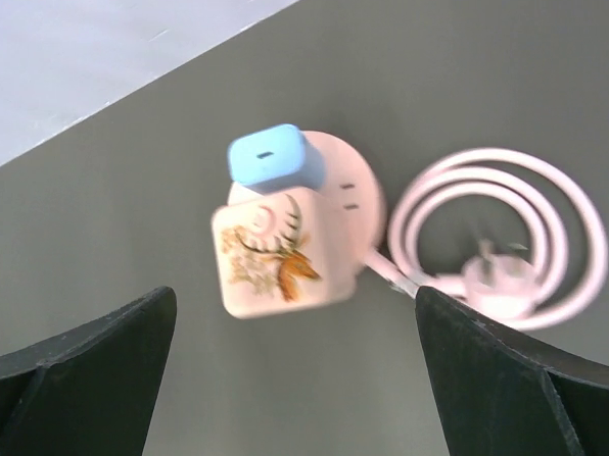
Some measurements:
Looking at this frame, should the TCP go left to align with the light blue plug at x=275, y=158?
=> Yes
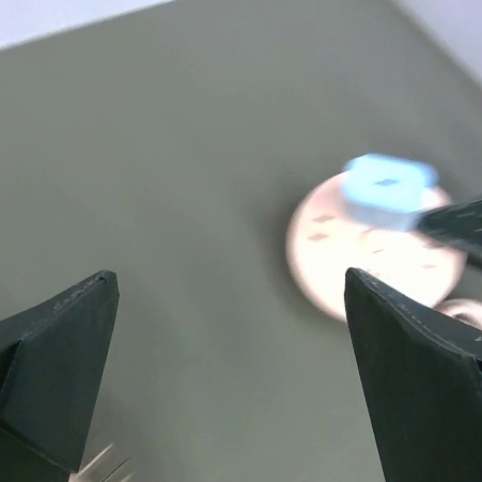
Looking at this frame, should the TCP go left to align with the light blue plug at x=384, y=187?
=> No
